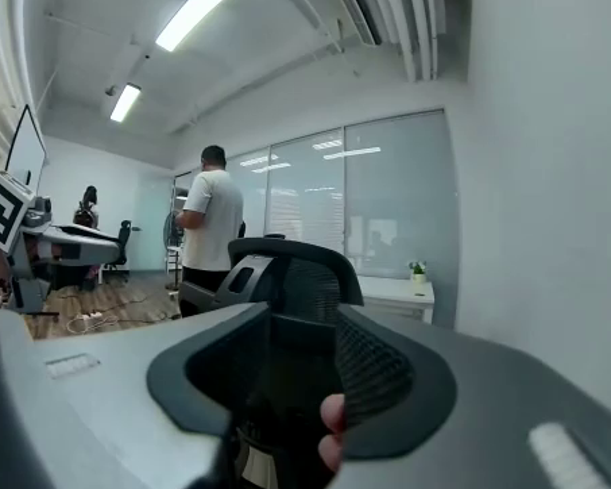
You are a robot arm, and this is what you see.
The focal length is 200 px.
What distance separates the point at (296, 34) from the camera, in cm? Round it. Approximately 160 centimeters.
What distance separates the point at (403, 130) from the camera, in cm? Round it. Approximately 165 centimeters.
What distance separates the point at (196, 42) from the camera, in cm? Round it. Approximately 156 centimeters.
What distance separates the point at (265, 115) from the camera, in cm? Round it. Approximately 257 centimeters.
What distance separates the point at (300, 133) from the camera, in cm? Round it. Approximately 226 centimeters.
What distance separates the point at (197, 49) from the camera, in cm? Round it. Approximately 167 centimeters.
